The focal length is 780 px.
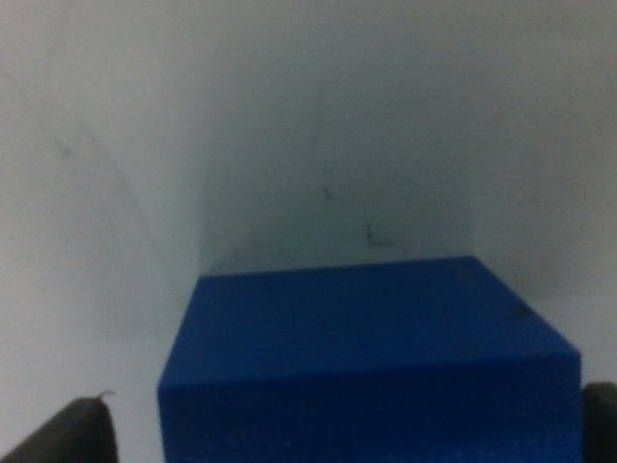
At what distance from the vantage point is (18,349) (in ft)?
0.449

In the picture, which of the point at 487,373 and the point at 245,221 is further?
the point at 245,221

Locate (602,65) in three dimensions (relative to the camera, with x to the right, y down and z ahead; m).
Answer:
(0.049, -0.028, 0.132)

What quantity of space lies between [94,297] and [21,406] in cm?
2.4

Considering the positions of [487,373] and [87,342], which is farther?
[87,342]

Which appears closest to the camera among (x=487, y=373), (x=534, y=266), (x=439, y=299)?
(x=487, y=373)

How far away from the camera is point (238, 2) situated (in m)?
0.126

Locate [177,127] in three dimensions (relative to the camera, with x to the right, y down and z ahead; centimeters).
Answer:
(-2.2, -1.7, 13.0)

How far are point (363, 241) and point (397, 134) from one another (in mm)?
19

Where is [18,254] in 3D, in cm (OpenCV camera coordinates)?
(-4.9, 0.4, 13.3)

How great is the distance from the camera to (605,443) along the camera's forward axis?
10.4 cm

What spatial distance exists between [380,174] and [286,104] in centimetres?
2.0

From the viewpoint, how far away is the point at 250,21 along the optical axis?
0.417 feet

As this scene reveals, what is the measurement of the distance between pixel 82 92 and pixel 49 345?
0.044 m

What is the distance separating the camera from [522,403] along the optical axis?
96 millimetres

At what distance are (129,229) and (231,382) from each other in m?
0.048

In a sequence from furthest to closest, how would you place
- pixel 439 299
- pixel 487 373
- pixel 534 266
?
pixel 534 266 → pixel 439 299 → pixel 487 373

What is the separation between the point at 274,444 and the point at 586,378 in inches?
2.92

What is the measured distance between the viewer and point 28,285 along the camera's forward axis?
0.441 feet

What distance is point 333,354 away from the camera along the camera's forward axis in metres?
0.101

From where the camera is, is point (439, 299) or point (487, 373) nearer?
point (487, 373)

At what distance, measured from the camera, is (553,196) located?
0.136 meters

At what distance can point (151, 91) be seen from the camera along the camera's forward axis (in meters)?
0.129
